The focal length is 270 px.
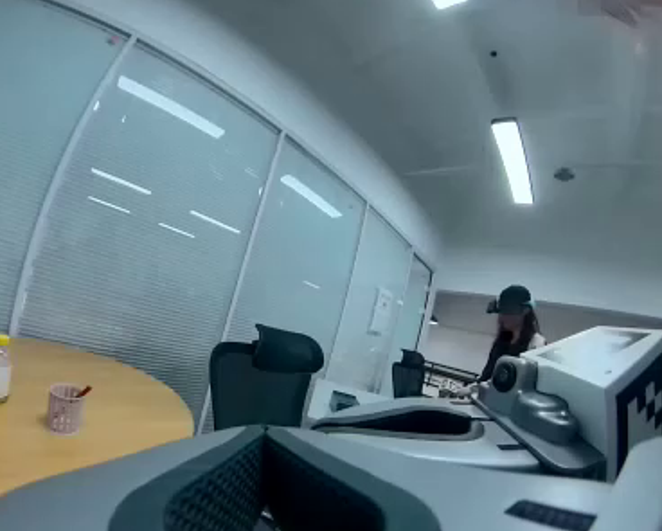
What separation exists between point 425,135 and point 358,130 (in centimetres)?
106.4

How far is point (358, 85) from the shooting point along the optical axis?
258.6cm

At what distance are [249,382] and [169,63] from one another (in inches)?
70.18

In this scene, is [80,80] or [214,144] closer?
[80,80]

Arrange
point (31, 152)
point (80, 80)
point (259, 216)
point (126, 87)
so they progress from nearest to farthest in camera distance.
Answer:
point (31, 152) → point (80, 80) → point (126, 87) → point (259, 216)

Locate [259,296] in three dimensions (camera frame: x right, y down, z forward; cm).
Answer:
(-47.0, 20.3, 176.0)

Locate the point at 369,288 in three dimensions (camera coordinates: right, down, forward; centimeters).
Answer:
(39.3, 23.3, 278.4)

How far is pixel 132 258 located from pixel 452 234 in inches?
172.57

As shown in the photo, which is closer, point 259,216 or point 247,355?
point 247,355

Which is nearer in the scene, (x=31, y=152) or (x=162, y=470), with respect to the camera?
(x=162, y=470)

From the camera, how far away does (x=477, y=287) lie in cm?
395.7

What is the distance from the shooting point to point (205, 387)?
146.0 cm

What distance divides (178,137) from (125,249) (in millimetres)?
701

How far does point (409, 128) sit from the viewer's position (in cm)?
313.3

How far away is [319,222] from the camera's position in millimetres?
2188

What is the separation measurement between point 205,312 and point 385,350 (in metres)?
2.313

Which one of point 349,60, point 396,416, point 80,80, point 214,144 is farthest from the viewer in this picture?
point 349,60

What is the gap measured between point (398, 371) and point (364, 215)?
1588 millimetres

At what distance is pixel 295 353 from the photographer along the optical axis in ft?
3.245

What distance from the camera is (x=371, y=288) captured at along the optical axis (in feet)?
9.231

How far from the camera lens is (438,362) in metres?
4.445

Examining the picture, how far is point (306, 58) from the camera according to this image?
6.841ft

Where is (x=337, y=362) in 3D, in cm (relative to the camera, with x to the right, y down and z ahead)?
(7.9, 89.8, 244.9)
